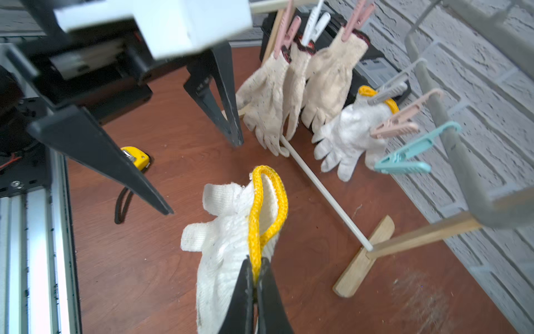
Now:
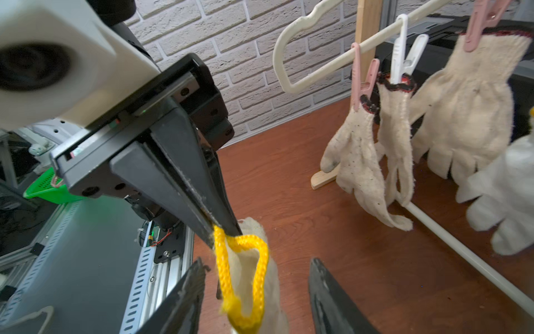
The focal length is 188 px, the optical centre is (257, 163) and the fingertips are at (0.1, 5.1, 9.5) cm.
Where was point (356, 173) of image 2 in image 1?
[263, 112]
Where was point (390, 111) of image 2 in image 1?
[295, 67]
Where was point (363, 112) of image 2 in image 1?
[282, 60]
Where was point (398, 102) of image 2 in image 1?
[302, 61]
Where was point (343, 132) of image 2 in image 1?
[260, 74]
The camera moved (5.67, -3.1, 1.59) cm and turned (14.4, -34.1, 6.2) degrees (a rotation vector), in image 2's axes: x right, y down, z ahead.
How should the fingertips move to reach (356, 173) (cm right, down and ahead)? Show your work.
Same point in image 1: (263, 112)
Lens distortion: small
Without the rotation = (263, 112) rotated by (-14.4, 34.1, -6.2) degrees = (386, 149)
Parallax in x = 386 - 356 = 30 px
Pixels from centre = 386 - 257 = 129 px
Depth = (focal length · move right - pixels from centre · move ahead) / parallax = (188 · 5.67 - 129 · 1.59) / 30 = (1065.96 - 205.11) / 30 = 860.85 / 30 = 28.7 cm
Right of the camera ≈ 15.2 cm
Down from the camera ≈ 1.4 cm
From the fingertips = (right, down, depth) - fingertips = (15.2, 1.4, 28.7) - (0.1, 5.1, 9.5) = (15.1, -3.7, 19.2) cm
Would the fingertips close on that exact spot? no
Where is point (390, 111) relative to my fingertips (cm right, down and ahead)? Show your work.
Same point in image 1: (295, 67)
Lens distortion: small
Without the rotation = (295, 67) rotated by (-14.4, 34.1, -6.2) degrees = (421, 89)
Parallax in x = 421 - 390 = 31 px
Pixels from centre = 421 - 257 = 164 px
Depth = (focal length · move right - pixels from centre · move ahead) / parallax = (188 · 5.67 - 164 · 1.59) / 31 = (1065.96 - 260.76) / 31 = 805.2 / 31 = 26.0 cm
Right of the camera ≈ 18.5 cm
Down from the camera ≈ -6.9 cm
From the fingertips = (right, down, depth) - fingertips = (18.5, -6.9, 26.0) - (0.1, 5.1, 9.5) = (18.4, -12.0, 16.5) cm
Would the fingertips close on that exact spot? no
